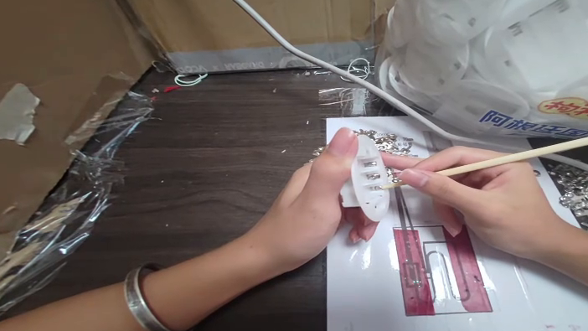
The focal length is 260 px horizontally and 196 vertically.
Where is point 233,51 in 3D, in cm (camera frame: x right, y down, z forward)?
(-6.7, -18.1, 35.9)

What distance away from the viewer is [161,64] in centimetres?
38.6

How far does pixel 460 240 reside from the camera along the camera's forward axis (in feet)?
0.590

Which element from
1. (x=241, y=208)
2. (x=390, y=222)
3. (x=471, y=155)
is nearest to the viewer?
(x=471, y=155)

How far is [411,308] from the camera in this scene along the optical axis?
0.521ft

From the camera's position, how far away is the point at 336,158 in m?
0.124

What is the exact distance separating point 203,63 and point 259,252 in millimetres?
330

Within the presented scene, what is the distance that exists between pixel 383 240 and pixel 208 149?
8.22 inches

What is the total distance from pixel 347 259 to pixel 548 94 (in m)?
0.206

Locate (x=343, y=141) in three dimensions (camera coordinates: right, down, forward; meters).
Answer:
(0.023, -0.015, 0.124)

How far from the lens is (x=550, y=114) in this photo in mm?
160

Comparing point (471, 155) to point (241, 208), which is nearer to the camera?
point (471, 155)

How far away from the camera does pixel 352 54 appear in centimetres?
33.9

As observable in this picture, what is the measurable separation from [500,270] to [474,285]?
26 millimetres

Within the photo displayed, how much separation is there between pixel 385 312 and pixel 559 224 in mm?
137

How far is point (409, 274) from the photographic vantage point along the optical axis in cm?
17.3

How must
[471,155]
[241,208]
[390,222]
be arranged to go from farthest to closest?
1. [241,208]
2. [390,222]
3. [471,155]

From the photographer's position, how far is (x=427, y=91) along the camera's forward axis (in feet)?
0.719

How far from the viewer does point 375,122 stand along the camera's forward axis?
0.923ft

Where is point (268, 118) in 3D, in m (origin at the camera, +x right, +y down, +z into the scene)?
(-0.025, -0.069, 0.314)

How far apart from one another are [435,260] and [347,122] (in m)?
0.201
